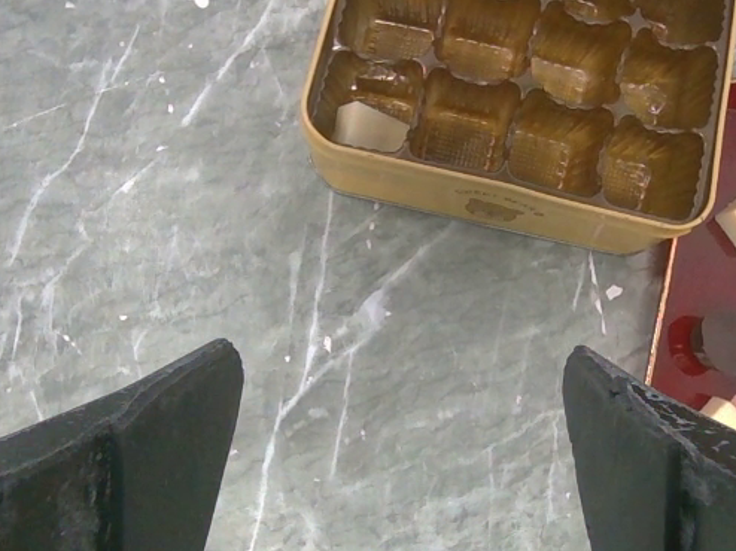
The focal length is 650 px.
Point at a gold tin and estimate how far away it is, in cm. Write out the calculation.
Location: (496, 200)
Edge pixels: (317, 36), (729, 91)
Span in the image = √((729 - 317)² + (91 - 36)²) = 416 px
Real span ≈ 18.4 cm
Depth = focal length · real span / span in the image = 650 · 18.4 / 416 = 28.7 cm
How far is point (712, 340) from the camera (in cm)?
30.6
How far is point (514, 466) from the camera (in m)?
0.307
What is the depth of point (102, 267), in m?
0.302
